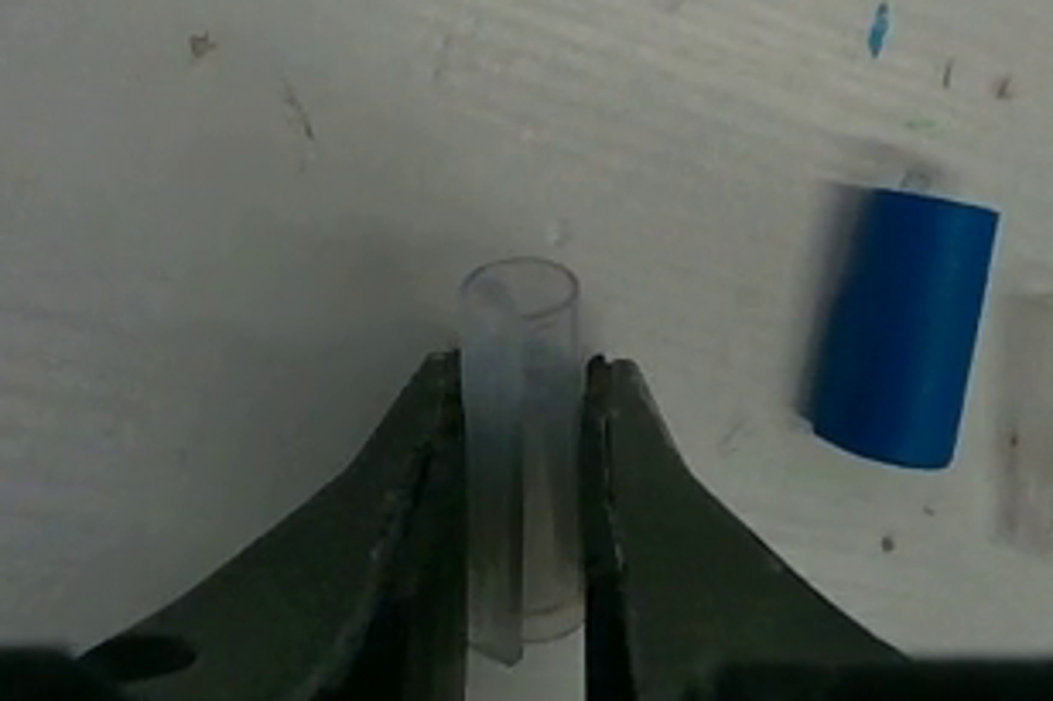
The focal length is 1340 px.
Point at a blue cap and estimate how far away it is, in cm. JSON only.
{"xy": [894, 367], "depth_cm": 15.2}
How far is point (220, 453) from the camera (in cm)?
14.6
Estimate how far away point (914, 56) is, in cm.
16.1
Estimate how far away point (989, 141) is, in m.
0.165
